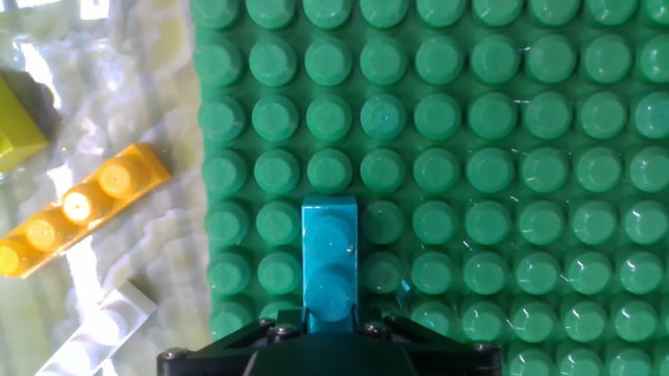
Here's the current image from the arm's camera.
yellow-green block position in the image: (16, 132)
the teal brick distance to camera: 23 cm
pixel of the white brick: (99, 329)
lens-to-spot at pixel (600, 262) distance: 28 cm
